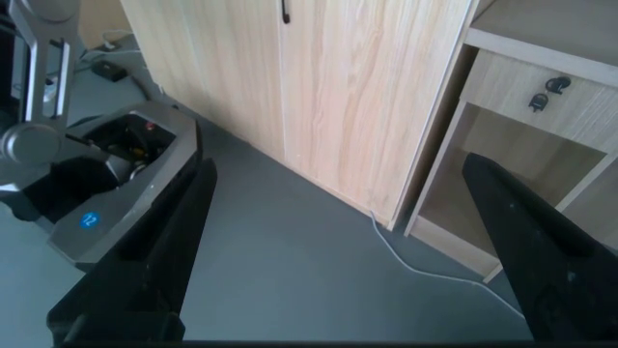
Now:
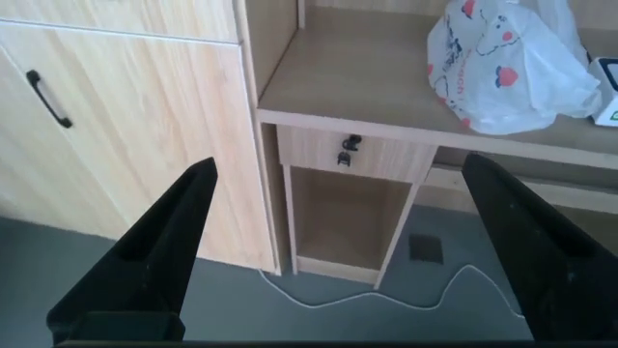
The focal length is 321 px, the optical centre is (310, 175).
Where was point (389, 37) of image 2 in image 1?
out of view
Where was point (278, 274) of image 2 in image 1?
[390, 228]
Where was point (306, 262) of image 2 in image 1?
[423, 226]
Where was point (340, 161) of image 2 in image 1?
[532, 105]
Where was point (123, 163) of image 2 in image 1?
[310, 68]
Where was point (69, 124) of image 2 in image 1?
[288, 20]
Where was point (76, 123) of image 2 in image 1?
[294, 19]
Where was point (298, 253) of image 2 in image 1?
[420, 213]
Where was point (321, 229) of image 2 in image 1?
[447, 201]
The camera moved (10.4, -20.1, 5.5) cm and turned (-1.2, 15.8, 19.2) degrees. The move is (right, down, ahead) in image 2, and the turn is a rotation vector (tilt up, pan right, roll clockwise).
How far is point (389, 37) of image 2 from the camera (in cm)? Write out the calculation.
In image 1: out of view, so can't triangulate
Depth: about 69.2 cm
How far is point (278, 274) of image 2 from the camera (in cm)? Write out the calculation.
In image 1: (390, 228)
Lens distortion: small
Without the rotation = (390, 228) rotated by (1.2, -15.8, -19.2) degrees = (313, 206)
Disparity in y = 206 - 274 = -68 px
Pixels from centre = 206 - 175 = 31 px
Depth = (focal length * move down - pixels from centre * move ahead) / disparity = (321 * (-20.1) - 31 * 5.5) / (-68) = (-6452.1 - 170.5) / (-68) = -6622.6 / (-68) = 97.4 cm
